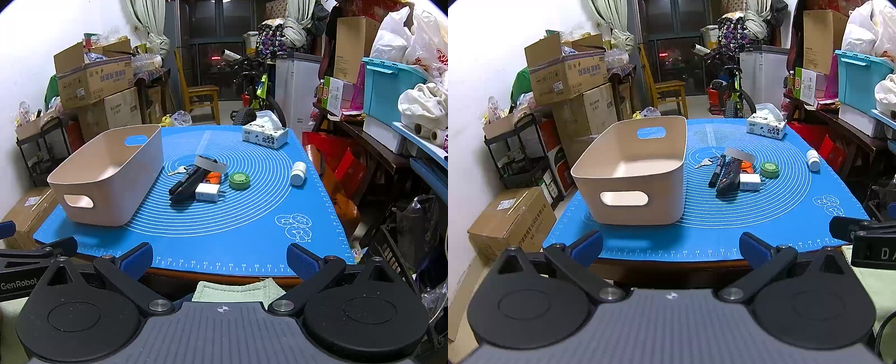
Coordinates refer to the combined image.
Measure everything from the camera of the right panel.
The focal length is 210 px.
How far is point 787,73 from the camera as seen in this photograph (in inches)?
52.83

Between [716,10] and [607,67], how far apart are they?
8.196 ft

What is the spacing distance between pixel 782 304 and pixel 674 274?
0.284 metres

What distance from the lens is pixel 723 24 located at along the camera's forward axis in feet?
5.952

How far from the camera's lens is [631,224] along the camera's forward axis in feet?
1.215

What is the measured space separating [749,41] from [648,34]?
171.8cm

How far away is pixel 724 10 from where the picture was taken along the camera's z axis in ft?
6.594

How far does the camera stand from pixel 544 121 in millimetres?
1039

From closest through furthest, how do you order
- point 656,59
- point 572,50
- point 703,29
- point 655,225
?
point 655,225 → point 572,50 → point 703,29 → point 656,59

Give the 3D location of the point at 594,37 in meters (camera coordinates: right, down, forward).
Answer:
(-0.537, -0.997, 1.088)

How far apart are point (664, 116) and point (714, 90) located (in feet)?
6.742

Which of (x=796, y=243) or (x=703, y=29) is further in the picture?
(x=703, y=29)

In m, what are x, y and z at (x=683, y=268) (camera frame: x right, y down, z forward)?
(0.015, 0.132, 0.304)

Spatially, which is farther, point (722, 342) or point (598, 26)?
point (598, 26)

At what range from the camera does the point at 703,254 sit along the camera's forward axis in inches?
12.38

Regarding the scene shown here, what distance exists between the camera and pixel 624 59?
1577 millimetres

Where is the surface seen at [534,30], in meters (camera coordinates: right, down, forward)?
(-1.213, -1.335, 1.134)

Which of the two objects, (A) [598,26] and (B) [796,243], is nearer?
(B) [796,243]

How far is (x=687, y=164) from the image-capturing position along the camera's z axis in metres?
0.551

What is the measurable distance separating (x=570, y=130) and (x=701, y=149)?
0.880 meters

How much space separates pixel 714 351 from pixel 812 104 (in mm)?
1356

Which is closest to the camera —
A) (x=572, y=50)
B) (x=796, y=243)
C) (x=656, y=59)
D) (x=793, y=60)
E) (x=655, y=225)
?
(x=796, y=243)

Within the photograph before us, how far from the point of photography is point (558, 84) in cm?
86.0
